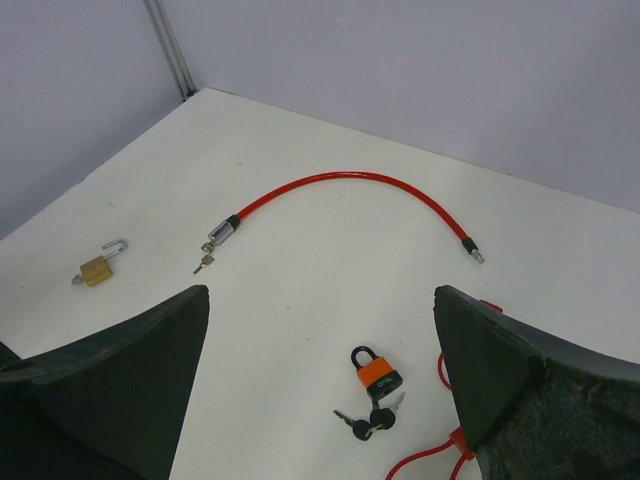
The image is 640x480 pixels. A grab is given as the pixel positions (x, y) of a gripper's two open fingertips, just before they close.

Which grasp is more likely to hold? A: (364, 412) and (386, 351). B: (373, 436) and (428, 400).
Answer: A

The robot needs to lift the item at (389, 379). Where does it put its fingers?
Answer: [[361, 401], [394, 362]]

